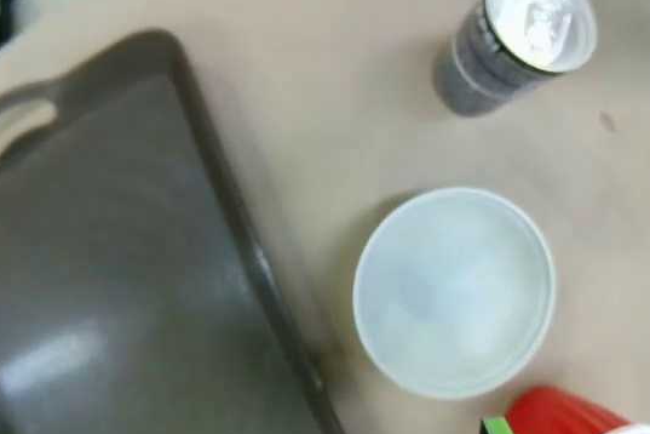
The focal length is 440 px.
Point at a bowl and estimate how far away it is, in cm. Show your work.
Position in the image: (454, 283)
Edges: (453, 188), (453, 398)
Apparent span = 398 - 188 = 210 px
Real span ≈ 13.7 cm
Distance from the camera = focal length · real span / apparent span = 440 · 13.7 / 210 = 28.7 cm
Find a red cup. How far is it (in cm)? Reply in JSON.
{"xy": [553, 423], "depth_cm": 24.1}
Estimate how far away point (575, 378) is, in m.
0.311
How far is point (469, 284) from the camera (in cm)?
28.5
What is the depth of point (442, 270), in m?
0.281
